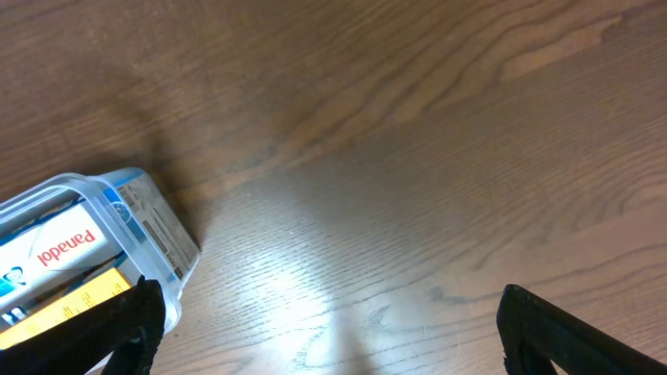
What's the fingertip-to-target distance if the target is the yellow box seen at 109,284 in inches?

8.9

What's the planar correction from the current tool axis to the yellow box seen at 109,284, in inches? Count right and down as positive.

(-6.4, 3.9)

